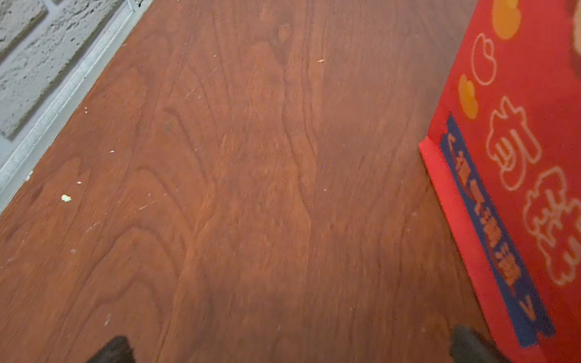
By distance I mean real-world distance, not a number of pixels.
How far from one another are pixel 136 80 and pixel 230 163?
0.121 metres

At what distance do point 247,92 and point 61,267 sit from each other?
6.13 inches

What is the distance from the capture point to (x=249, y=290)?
17.2 cm

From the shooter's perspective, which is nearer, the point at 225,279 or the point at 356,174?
the point at 225,279

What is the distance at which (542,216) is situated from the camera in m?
0.113

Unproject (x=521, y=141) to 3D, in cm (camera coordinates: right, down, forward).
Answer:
(8.6, -1.4, 12.0)

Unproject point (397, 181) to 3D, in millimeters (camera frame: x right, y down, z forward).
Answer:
(65, -1, 199)

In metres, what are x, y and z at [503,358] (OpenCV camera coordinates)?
(0.050, 0.038, 0.079)

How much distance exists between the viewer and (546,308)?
11.5 centimetres

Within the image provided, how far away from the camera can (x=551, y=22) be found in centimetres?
10.1

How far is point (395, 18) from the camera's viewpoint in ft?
0.947

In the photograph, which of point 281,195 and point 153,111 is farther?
point 153,111

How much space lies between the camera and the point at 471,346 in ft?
0.279

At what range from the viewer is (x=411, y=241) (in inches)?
7.02

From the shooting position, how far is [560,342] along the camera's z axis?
0.110 m

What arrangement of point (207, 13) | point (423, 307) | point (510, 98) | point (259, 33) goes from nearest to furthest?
1. point (510, 98)
2. point (423, 307)
3. point (259, 33)
4. point (207, 13)

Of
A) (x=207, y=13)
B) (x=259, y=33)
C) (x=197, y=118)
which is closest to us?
(x=197, y=118)

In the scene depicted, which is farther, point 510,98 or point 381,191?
point 381,191

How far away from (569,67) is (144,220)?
0.678 feet

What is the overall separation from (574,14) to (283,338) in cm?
15.8

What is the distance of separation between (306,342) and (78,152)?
191 mm

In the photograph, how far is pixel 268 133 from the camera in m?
0.228

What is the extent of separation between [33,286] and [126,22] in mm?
301
